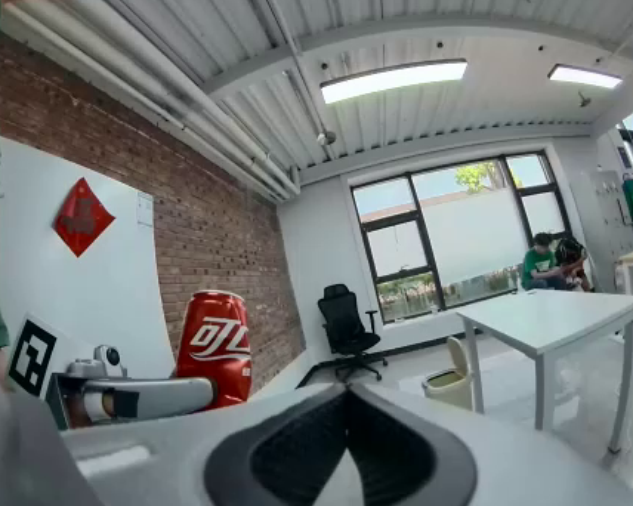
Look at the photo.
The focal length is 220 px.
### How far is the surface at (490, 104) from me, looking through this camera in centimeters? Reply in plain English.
The camera sees the surface at (490, 104) at a depth of 209cm.

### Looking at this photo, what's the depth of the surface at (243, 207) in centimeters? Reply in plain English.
From where the picture was taken, the surface at (243, 207) is about 246cm away.

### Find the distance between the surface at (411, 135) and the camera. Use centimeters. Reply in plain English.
Seen from the camera, the surface at (411, 135) lies at a depth of 278cm.

